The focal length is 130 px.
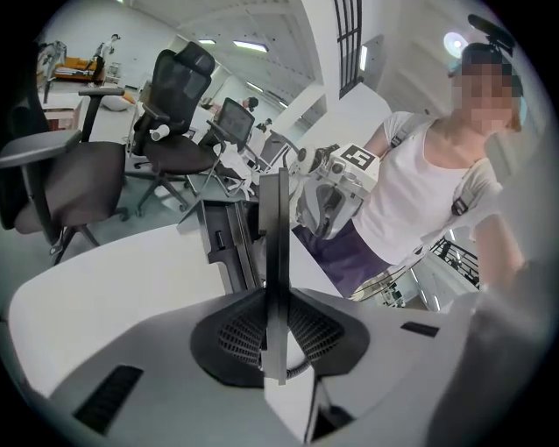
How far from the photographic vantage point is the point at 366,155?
20.2 cm

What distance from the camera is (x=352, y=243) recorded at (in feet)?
1.353

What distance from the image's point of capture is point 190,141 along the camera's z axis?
896 mm

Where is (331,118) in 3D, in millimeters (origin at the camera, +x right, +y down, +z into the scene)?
(1218, -2427, 2501)

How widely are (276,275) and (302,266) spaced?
28.8cm

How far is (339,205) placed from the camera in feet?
0.599

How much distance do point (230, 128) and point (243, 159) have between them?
40.4cm

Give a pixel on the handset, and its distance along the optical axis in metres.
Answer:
[279,244], 0.103 metres

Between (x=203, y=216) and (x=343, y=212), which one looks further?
(x=343, y=212)

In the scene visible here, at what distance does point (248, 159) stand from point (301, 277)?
5.115 ft

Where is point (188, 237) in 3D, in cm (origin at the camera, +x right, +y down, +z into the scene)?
(-13.3, 2.0, 17.1)

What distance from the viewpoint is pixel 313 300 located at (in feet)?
0.279

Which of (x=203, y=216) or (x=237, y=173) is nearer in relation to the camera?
(x=203, y=216)

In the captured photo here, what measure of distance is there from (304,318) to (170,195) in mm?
1381

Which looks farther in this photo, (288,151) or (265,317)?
(288,151)

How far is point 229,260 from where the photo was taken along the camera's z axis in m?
0.136

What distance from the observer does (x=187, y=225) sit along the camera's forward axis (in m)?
0.153

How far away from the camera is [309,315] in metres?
0.080
